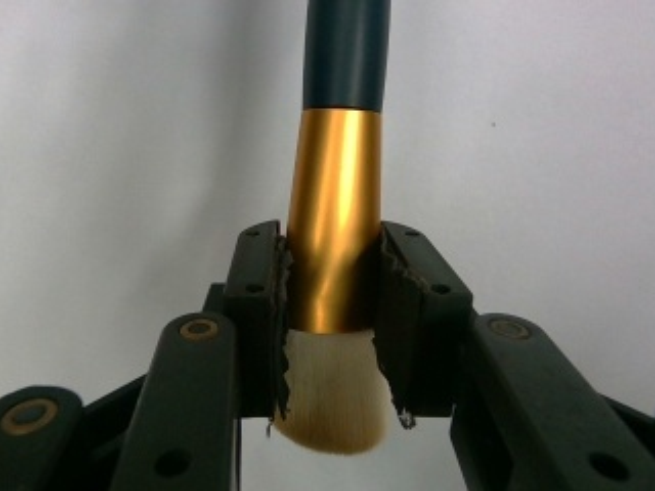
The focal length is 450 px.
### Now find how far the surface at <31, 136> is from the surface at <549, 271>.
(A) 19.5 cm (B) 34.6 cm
A

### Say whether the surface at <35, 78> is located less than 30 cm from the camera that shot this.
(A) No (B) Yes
B

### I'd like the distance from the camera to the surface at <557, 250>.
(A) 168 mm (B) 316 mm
A

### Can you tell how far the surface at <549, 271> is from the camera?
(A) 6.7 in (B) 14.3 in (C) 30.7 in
A

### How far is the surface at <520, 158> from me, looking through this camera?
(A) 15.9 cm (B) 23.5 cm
A

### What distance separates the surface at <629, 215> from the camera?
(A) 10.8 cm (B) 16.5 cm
B

